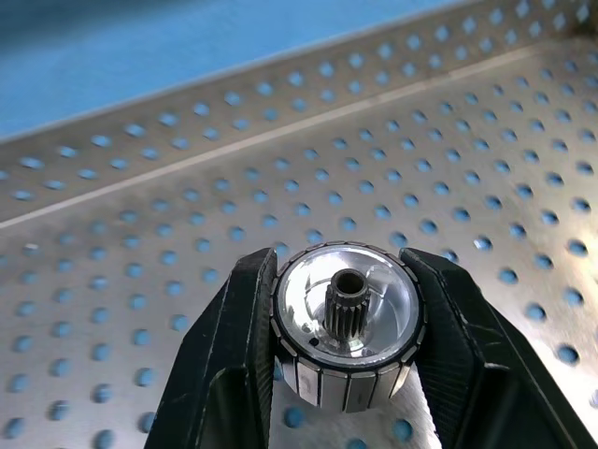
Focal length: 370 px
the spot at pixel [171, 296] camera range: 15 centimetres.
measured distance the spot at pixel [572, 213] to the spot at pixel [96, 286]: 21 centimetres.
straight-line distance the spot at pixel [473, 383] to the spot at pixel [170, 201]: 15 centimetres.
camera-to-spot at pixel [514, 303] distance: 14 centimetres.
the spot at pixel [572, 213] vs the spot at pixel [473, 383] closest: The spot at pixel [473, 383].
